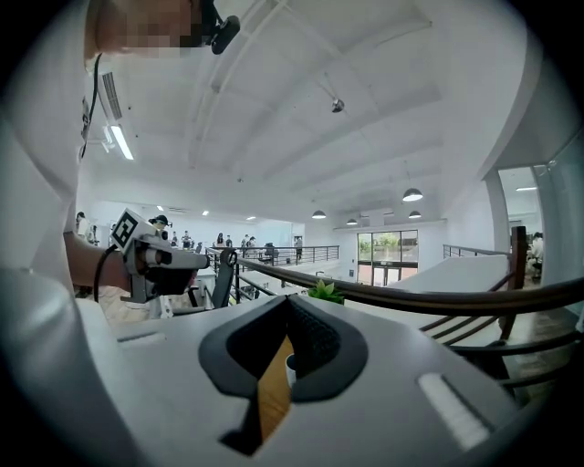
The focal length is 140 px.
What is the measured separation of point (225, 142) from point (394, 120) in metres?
4.304

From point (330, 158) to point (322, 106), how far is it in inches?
76.42

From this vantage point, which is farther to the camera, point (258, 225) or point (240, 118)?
point (258, 225)

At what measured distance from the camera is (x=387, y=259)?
6.596 metres

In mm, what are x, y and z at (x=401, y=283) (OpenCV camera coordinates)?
(1567, 733, 1514)

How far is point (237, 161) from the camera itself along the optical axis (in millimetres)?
4201

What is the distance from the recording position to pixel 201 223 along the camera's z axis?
554.1 centimetres

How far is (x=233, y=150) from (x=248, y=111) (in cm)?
153.3

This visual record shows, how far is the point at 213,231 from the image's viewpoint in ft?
18.717

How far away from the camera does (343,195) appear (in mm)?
6389

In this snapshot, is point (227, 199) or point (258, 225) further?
point (258, 225)

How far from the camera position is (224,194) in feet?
15.882

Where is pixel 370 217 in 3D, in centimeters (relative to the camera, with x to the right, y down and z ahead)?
(423.8, -64.8, 643.4)

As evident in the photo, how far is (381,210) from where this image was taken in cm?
604.2

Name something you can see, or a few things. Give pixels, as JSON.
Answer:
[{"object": "cup", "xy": [288, 367]}]

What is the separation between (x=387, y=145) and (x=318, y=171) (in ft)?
8.149

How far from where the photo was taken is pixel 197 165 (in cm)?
397.9
